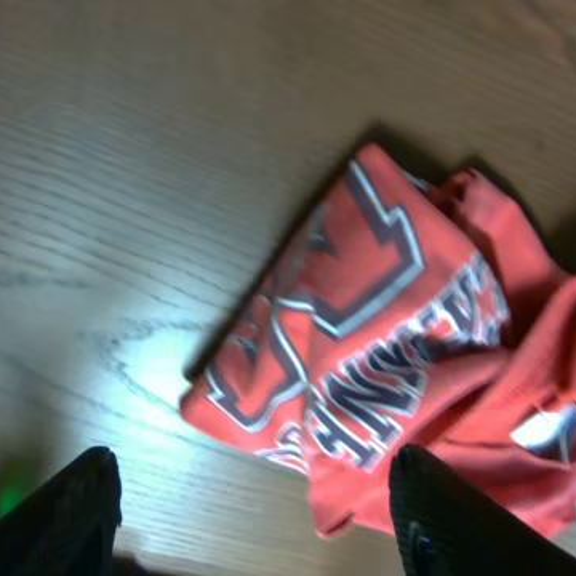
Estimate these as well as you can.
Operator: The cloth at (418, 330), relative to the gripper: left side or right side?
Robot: Right.
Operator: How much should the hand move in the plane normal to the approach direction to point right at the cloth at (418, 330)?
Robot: 7.3cm right, 4.8cm down.
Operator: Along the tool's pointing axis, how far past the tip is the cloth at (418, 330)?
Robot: 13.1cm.
